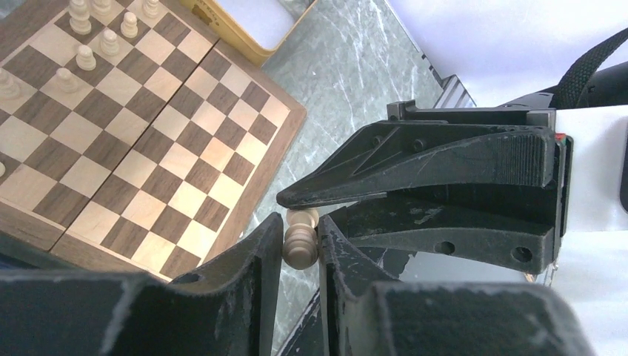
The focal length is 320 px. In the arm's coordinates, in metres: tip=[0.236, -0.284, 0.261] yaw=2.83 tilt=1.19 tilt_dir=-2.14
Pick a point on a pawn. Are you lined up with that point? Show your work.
Pawn: pixel (86, 61)
Where the gripper would land if lowered straight down: (191, 235)
Offset right in the picture ≈ -0.114 m
Offset up in the picture ≈ 0.155 m
Picture right, in the arm's axes = (cos(yaw), sin(yaw)) = (cos(2.83), sin(2.83)) = (-0.952, 0.307)
Picture up, in the arm's axes = (-sin(yaw), cos(yaw)) = (-0.307, -0.952)
Move = offset right × picture right + offset up × picture up = -0.114 × (-0.952, 0.307) + 0.155 × (-0.307, -0.952) = (0.061, -0.183) m
Goal = tip + move = (0.236, -0.284) + (0.061, -0.183) = (0.297, -0.467) m
Length of the move = √(0.061² + (-0.183)²) = 0.193 m
Lined up (within 0.02 m)? 0.193 ≥ 0.02, so no
